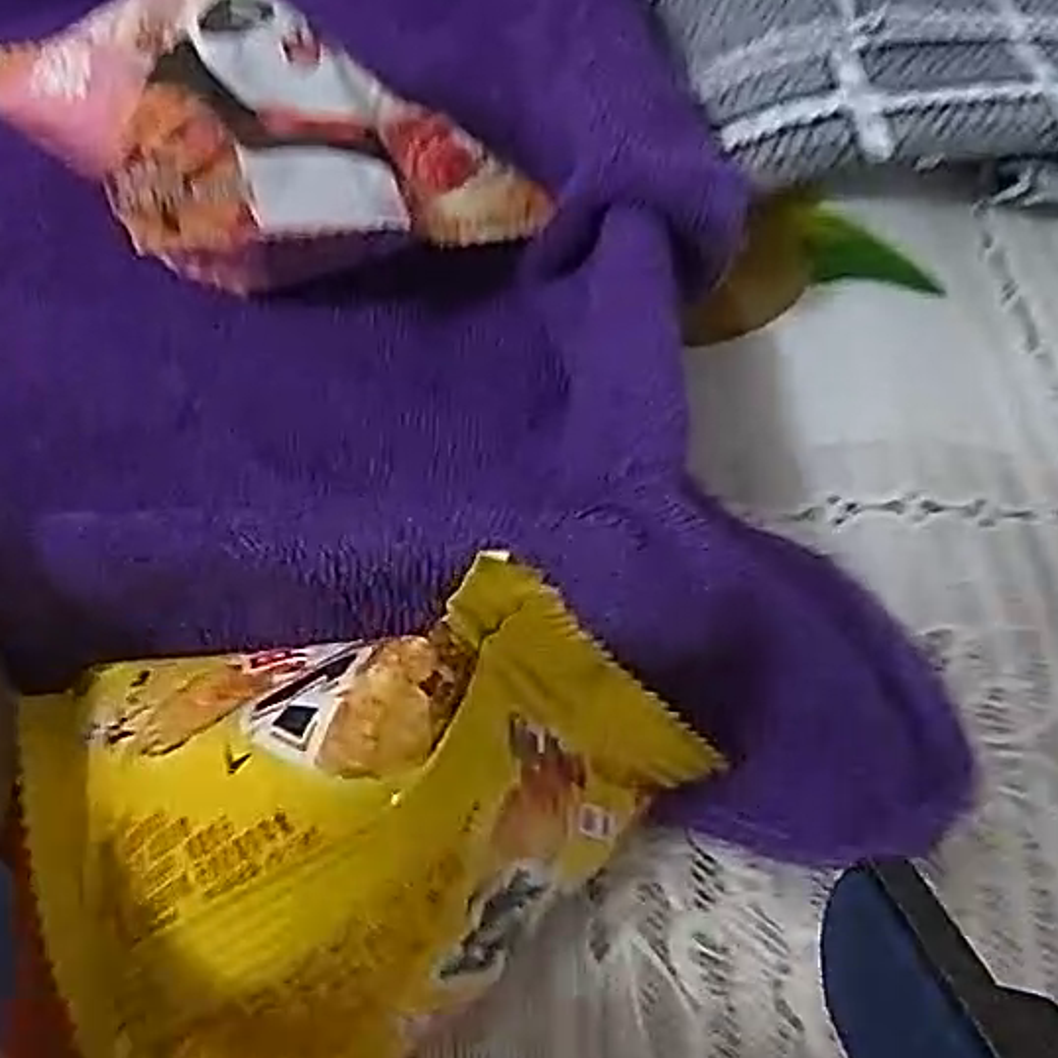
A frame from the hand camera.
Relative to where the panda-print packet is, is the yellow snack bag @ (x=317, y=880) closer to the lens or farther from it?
Closer
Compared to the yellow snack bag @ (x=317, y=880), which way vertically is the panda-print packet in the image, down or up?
Up
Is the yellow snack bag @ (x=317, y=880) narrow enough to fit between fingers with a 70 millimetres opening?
Yes
